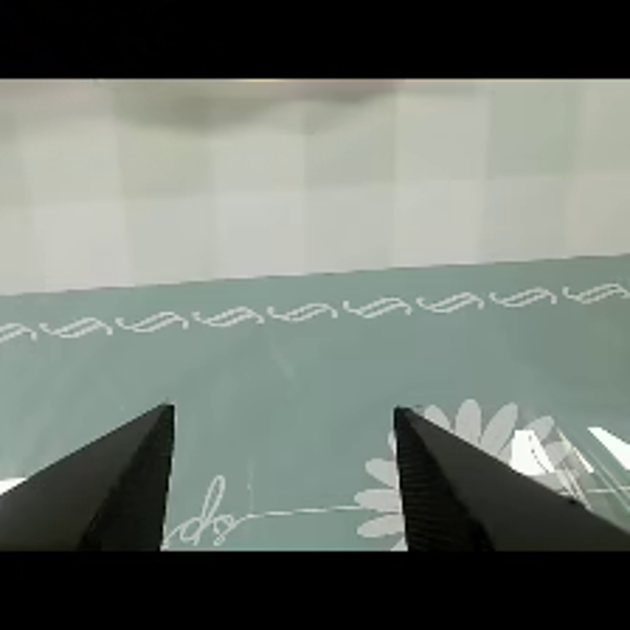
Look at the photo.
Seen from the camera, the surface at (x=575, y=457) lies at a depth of 35.7 centimetres.
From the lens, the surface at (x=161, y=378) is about 32.4 centimetres away.
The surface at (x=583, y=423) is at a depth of 35.0 centimetres.
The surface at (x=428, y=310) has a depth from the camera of 32.0 centimetres.
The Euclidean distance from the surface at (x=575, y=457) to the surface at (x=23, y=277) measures 28.9 centimetres.
